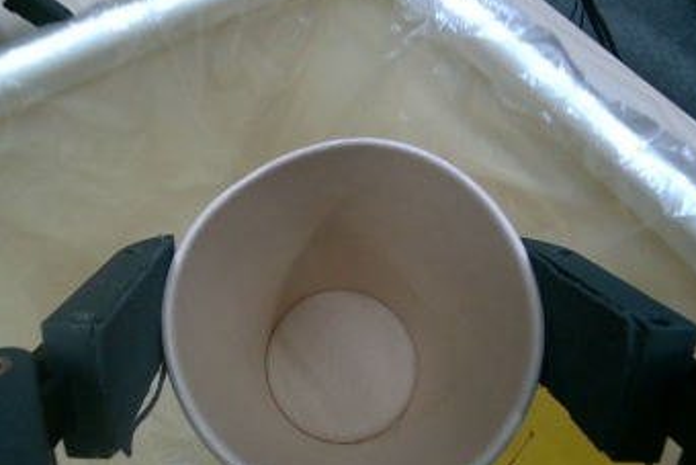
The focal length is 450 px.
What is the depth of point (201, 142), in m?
0.153
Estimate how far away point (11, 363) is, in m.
0.061
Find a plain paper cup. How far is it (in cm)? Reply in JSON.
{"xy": [353, 314], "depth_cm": 15.1}
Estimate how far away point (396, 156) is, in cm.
9.0
